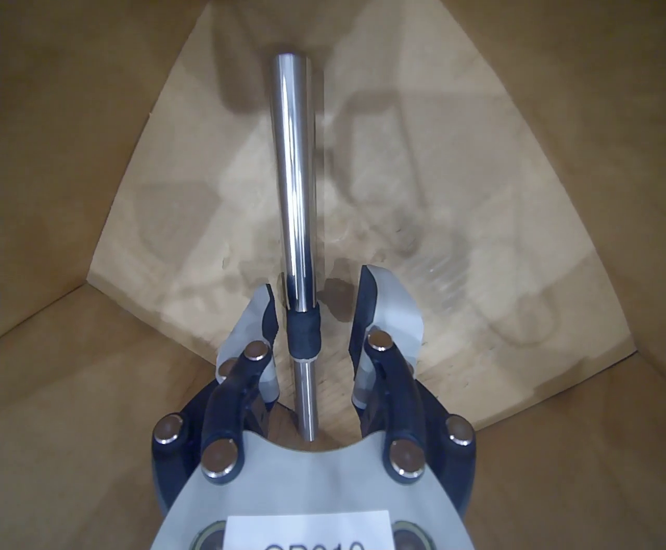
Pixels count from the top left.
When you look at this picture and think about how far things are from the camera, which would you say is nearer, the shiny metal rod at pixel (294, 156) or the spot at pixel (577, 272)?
shiny metal rod at pixel (294, 156)
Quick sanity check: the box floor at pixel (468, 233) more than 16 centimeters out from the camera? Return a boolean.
false
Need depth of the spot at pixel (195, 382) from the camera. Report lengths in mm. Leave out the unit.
170
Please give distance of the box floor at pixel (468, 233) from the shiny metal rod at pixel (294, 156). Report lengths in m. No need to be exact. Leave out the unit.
0.09
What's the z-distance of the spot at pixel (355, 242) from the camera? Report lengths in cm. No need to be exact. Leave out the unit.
13
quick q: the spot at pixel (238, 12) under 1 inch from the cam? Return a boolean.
false
